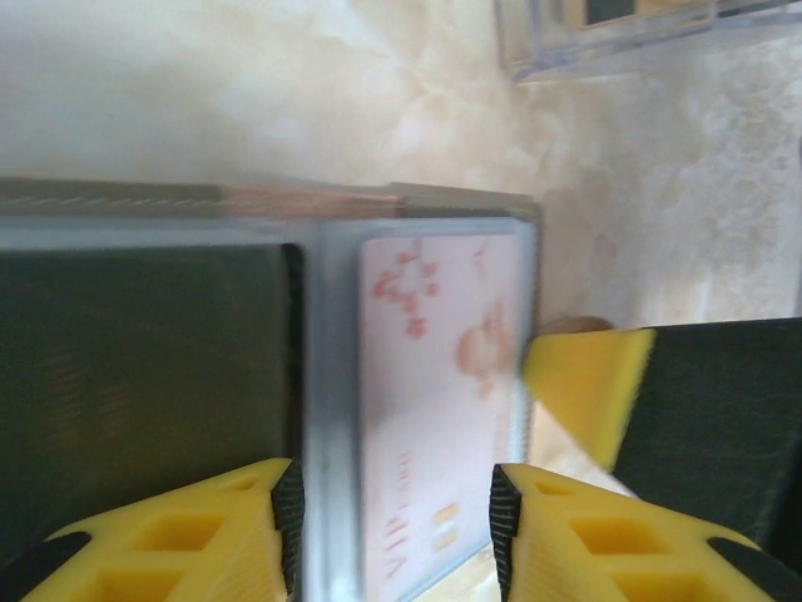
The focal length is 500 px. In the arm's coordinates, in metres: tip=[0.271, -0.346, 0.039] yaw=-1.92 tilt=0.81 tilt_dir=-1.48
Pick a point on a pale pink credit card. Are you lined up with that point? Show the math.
Pale pink credit card: pixel (441, 295)
Spot straight below the gripper: (347, 458)
Gap right in the picture ≈ 0.026 m
Gap up in the picture ≈ 0.033 m
Picture right, in the arm's axes = (cos(yaw), sin(yaw)) = (cos(-1.92), sin(-1.92)) = (-0.342, -0.940)
Picture up, in the arm's axes = (-sin(yaw), cos(yaw)) = (0.940, -0.342)
Move = gap right · picture right + gap up · picture up = 0.026 · (-0.342, -0.940) + 0.033 · (0.940, -0.342) = (0.022, -0.036) m
Target = tip + move = (0.271, -0.346) + (0.022, -0.036) = (0.293, -0.382) m
Length of the move = √(0.022² + (-0.036)²) = 0.042 m
Lined up (within 0.02 m)? 0.042 ≥ 0.02, so no
